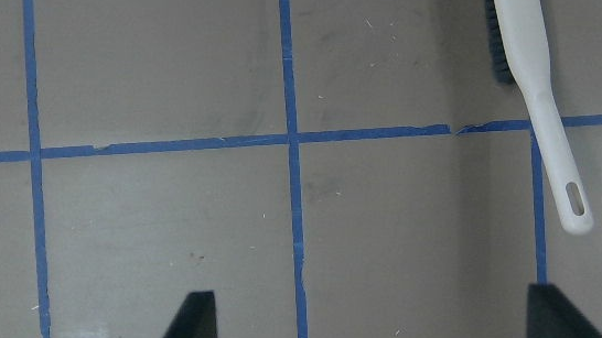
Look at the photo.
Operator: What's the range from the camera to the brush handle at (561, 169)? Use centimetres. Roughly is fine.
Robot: 42
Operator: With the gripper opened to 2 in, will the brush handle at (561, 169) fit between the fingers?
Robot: Yes
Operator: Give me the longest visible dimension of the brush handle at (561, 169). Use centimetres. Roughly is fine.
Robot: 12
